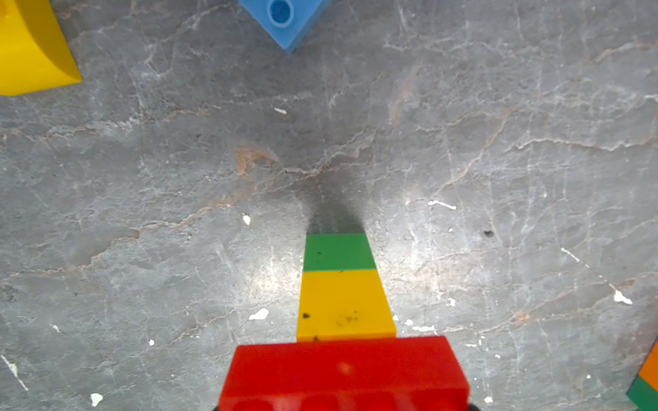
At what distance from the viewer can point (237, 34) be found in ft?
0.468

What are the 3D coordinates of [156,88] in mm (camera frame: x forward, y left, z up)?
(148, 74, 47)

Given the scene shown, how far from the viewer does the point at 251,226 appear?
0.167m

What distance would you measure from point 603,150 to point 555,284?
0.074 meters

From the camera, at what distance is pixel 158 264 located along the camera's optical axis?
172mm

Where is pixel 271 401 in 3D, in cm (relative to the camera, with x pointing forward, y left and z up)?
(7.7, 1.4, -4.6)

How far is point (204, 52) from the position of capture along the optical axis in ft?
0.474

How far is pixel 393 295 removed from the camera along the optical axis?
181 mm

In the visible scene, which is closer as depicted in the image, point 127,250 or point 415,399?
point 415,399

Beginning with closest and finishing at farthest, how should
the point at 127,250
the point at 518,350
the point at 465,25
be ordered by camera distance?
1. the point at 465,25
2. the point at 127,250
3. the point at 518,350

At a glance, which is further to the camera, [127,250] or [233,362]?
[127,250]

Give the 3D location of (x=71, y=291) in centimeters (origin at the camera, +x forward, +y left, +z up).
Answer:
(17.5, 13.6, -4.3)

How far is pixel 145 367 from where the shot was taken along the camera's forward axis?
0.191 m

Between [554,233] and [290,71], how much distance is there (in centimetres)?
16.1

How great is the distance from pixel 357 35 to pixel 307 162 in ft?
0.184

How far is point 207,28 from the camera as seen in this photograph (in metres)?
0.142

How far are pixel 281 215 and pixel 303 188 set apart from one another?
0.69 inches

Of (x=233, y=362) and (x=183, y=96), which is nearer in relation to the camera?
(x=233, y=362)

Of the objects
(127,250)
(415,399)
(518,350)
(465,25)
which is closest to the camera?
(415,399)

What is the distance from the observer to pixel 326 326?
101 millimetres

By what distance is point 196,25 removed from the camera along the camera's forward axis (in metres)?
0.142

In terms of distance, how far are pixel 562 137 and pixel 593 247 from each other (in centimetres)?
6.7

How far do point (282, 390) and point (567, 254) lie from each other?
18.0 centimetres
